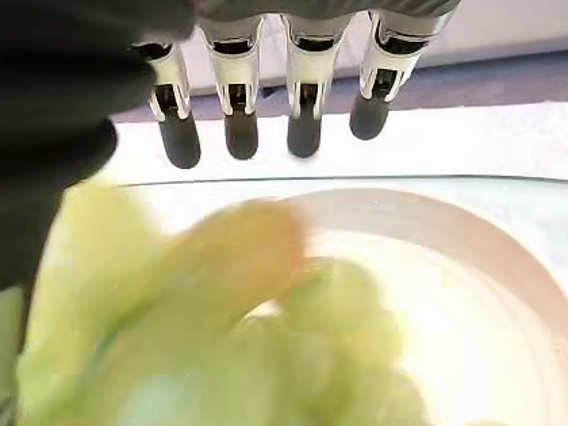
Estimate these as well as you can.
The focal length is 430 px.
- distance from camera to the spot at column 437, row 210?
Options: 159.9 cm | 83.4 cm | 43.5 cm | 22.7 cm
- 22.7 cm
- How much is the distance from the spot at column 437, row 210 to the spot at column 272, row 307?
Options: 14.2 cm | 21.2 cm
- 14.2 cm
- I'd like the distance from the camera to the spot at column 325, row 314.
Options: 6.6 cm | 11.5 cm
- 11.5 cm
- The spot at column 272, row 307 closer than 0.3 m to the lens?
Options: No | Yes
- Yes
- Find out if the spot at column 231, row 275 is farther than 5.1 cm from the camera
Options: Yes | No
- Yes
